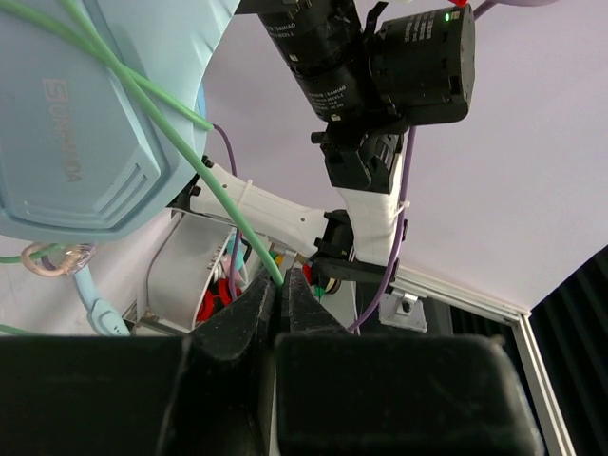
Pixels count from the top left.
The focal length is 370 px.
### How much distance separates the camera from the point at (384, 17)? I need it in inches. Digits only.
24.4

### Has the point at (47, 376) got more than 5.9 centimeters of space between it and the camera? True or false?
False

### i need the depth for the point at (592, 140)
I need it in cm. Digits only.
65.3

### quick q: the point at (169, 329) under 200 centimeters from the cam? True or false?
True

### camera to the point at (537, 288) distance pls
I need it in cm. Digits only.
90.4

